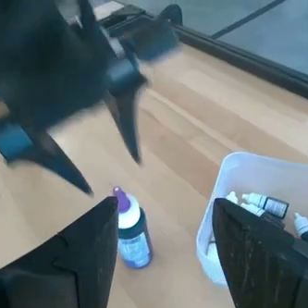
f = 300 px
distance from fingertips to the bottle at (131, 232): 154mm
